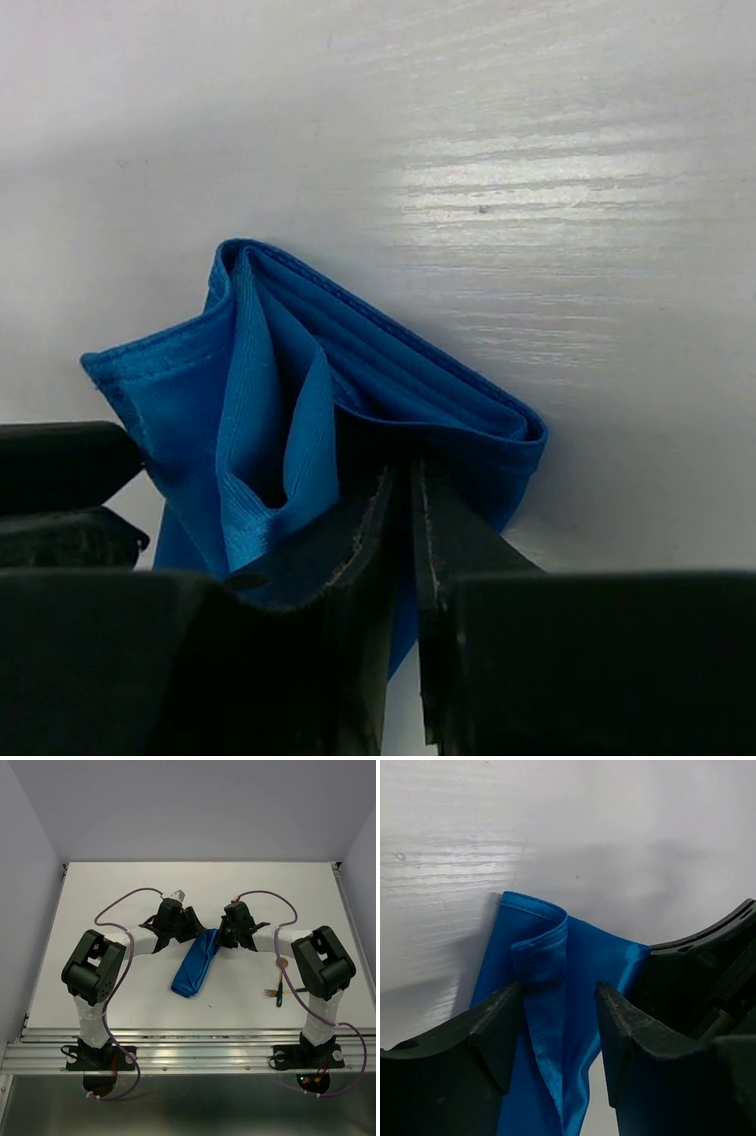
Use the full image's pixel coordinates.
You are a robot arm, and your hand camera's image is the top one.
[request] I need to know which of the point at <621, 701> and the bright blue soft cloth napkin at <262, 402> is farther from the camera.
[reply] The bright blue soft cloth napkin at <262, 402>.
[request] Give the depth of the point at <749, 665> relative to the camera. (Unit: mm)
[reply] 29 millimeters.
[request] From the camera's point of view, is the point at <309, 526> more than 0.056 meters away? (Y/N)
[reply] Y.
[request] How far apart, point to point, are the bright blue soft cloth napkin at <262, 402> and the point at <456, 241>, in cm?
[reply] 5.4 centimeters.
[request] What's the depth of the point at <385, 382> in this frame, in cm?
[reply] 14.1 centimeters.
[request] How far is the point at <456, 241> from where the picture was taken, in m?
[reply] 0.134 meters.
